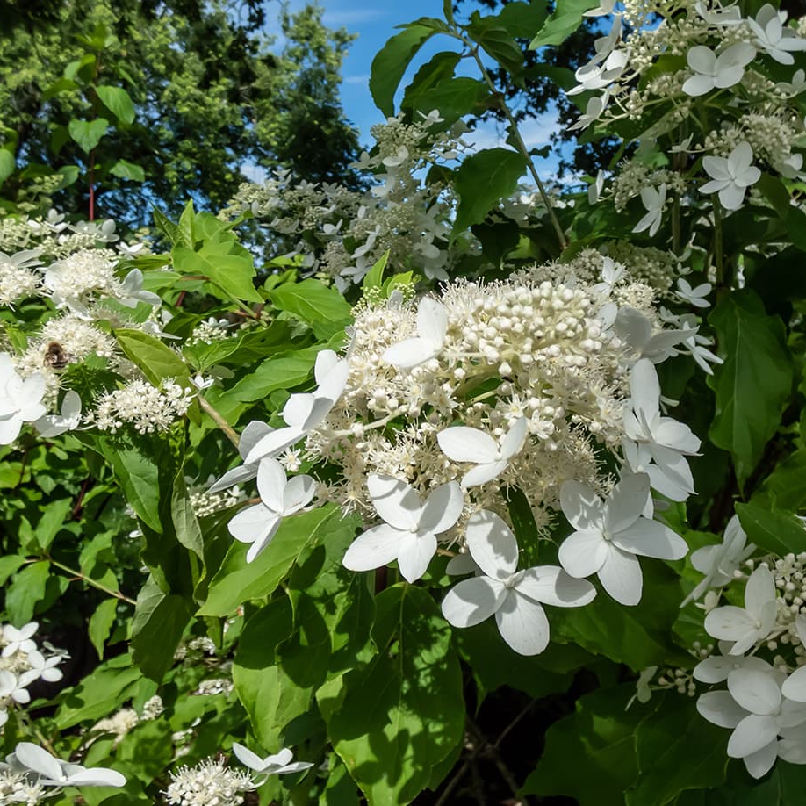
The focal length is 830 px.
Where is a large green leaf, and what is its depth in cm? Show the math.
Position in the image: (399, 701)
Edge pixels: (379, 802), (422, 590)
Apparent span = sqrt((422 - 379)^2 + (802 - 590)^2) = 216 px
Real span ≈ 7.1 cm
Distance = focal length * real span / apparent span = 830 * 7.1 / 216 = 27.3 cm
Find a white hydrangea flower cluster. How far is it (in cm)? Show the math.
Position in the image: (489, 441)
Edge pixels: (219, 479), (687, 428)
Apparent span = sqrt((687 - 219)^2 + (479 - 428)^2) = 471 px
Real span ≈ 13.6 cm
Distance = focal length * real span / apparent span = 830 * 13.6 / 471 = 24.0 cm
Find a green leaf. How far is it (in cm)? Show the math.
Position in the image: (747, 379)
Edge pixels: (744, 477), (749, 291)
Apparent span = sqrt((749 - 744)^2 + (477 - 291)^2) = 186 px
Real span ≈ 8.8 cm
Distance = focal length * real span / apparent span = 830 * 8.8 / 186 = 39.3 cm
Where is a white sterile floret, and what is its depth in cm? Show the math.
Position in the image: (509, 588)
Edge pixels: (468, 555), (548, 626)
Apparent span = sqrt((548 - 468)^2 + (626 - 555)^2) = 107 px
Real span ≈ 2.9 cm
Distance = focal length * real span / apparent span = 830 * 2.9 / 107 = 22.5 cm
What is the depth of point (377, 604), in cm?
28.6
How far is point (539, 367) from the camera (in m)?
0.236
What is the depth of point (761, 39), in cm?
34.5
